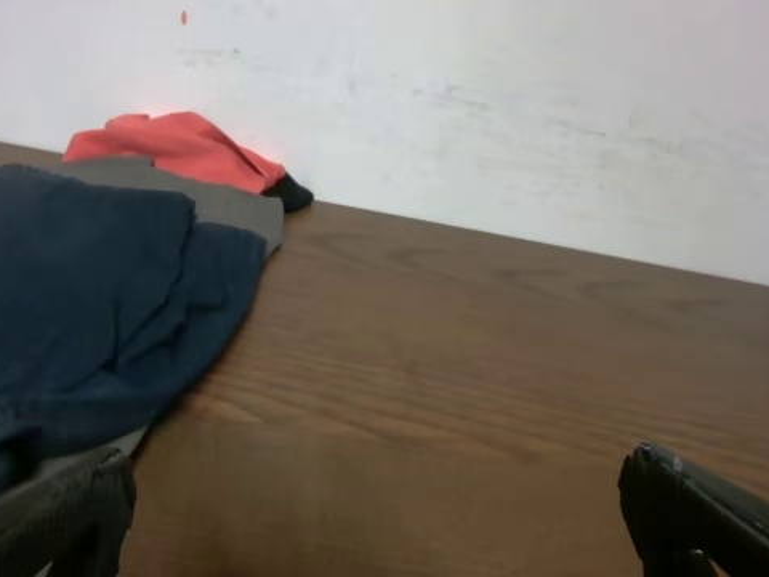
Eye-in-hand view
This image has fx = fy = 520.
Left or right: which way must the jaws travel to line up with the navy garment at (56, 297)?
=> That's left.
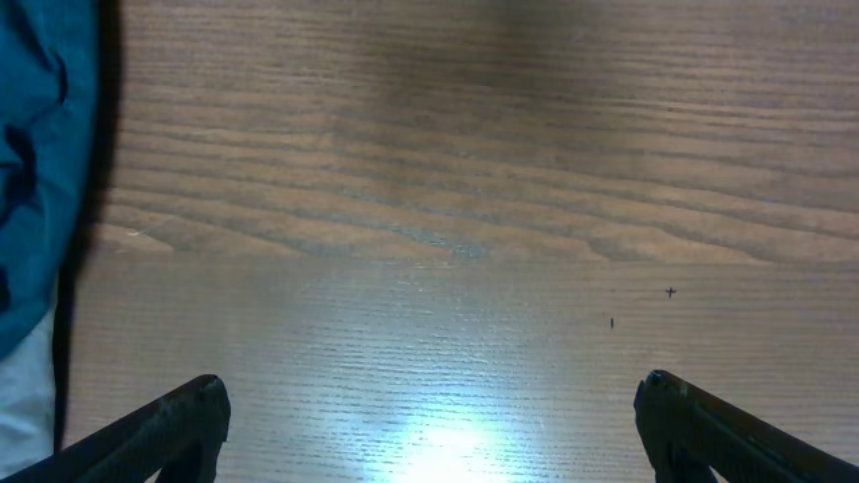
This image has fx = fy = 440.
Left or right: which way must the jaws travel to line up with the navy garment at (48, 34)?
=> That's left.
